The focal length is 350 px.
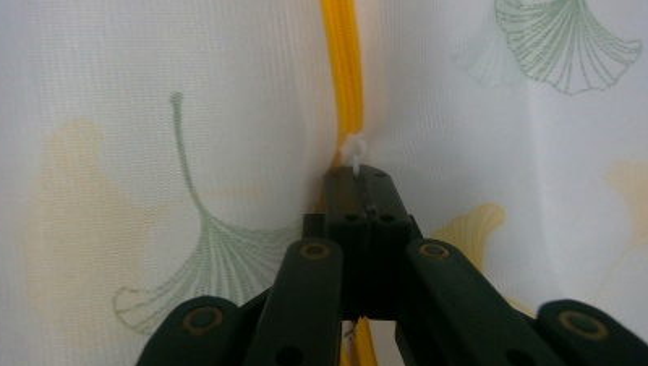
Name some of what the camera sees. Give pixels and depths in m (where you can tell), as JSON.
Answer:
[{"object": "mesh", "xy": [177, 229]}, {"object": "zipper", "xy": [344, 59], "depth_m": 0.098}]

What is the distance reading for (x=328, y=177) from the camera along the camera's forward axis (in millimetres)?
96

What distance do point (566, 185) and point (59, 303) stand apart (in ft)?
0.57

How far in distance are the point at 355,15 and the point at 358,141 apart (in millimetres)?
35

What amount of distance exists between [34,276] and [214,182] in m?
0.06

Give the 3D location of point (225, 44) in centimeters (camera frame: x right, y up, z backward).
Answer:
(-3.0, 4.3, -10.7)

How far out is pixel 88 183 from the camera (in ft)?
0.33

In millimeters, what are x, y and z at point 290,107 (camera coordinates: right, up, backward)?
(-11, 24, -113)

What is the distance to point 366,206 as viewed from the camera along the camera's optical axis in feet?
0.27

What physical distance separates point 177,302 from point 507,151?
0.404 ft

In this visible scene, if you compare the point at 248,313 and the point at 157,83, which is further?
the point at 157,83

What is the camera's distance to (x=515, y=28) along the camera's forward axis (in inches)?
4.91

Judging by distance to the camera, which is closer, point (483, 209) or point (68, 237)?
point (68, 237)

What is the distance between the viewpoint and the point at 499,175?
0.419ft

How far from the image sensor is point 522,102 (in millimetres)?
127

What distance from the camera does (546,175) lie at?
5.14 inches

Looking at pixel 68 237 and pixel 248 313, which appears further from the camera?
pixel 68 237

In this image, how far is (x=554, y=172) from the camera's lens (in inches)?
5.17
